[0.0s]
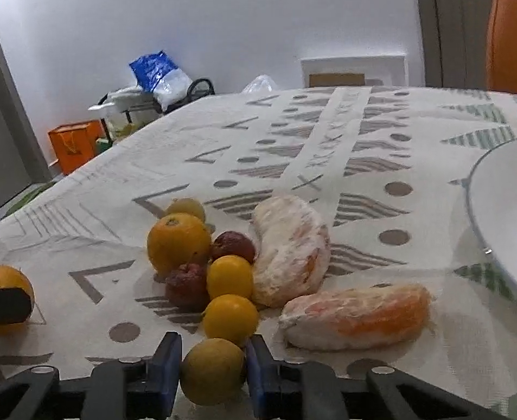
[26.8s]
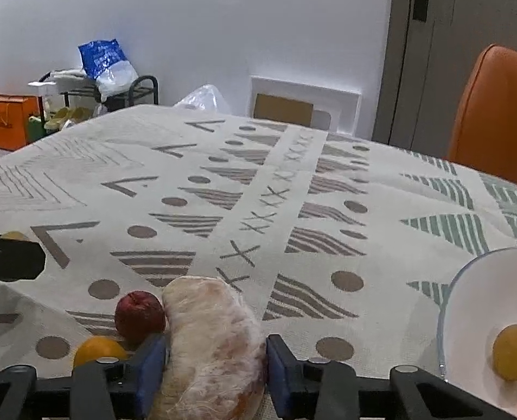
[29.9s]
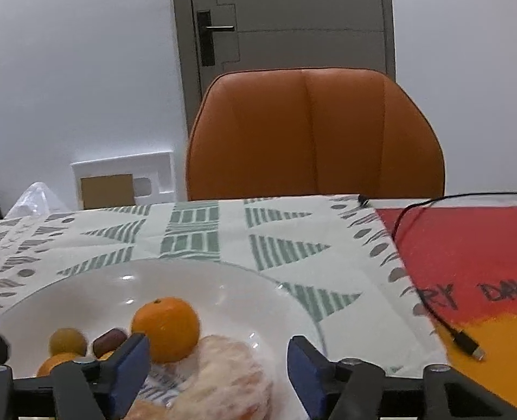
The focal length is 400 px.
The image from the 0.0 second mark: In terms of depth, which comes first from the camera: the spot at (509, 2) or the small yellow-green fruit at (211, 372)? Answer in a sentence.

Of the spot at (509, 2) and the small yellow-green fruit at (211, 372), the shallower in depth is the small yellow-green fruit at (211, 372).

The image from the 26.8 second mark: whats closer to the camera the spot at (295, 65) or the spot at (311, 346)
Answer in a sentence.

Comparing how far the spot at (295, 65) and the spot at (311, 346) are from the camera, the nearer is the spot at (311, 346).

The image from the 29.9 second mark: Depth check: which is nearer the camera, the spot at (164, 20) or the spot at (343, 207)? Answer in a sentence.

Looking at the spot at (164, 20) and the spot at (343, 207), the camera sits closer to the spot at (343, 207).

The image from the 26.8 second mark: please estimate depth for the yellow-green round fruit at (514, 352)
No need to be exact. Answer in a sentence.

The scene depth at the yellow-green round fruit at (514, 352) is 156 millimeters.

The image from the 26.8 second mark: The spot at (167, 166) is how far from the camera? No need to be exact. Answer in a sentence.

The spot at (167, 166) lies at roughly 343 millimeters from the camera.

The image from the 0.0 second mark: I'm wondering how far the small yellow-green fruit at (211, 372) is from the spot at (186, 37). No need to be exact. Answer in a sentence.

The distance of the spot at (186, 37) from the small yellow-green fruit at (211, 372) is about 1974 millimeters.

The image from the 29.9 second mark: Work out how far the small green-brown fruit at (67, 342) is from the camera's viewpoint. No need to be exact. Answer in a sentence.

Seen from the camera, the small green-brown fruit at (67, 342) lies at a depth of 217 millimeters.

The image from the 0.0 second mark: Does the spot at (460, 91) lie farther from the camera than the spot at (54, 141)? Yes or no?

no

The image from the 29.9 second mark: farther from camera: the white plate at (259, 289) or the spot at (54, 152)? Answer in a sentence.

Comparing the white plate at (259, 289) with the spot at (54, 152), the object at greater depth is the spot at (54, 152).

